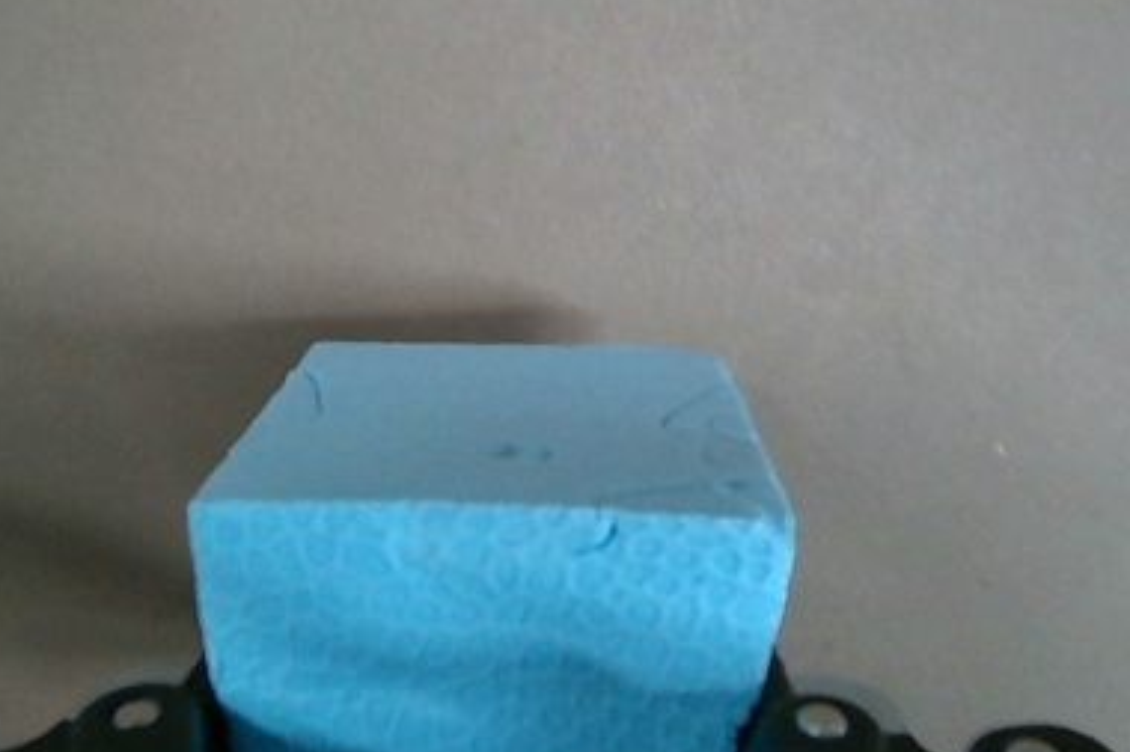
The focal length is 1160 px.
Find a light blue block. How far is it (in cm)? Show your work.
Location: (495, 569)
Edges: (203, 634), (774, 634)
Span in pixels = 774 - 203 = 571 px
Real span ≈ 5.7 cm
Distance from the camera = focal length * real span / span in pixels = 1160 * 5.7 / 571 = 11.6 cm
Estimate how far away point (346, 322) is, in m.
0.180
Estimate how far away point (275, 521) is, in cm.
11.1
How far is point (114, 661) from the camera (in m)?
0.178
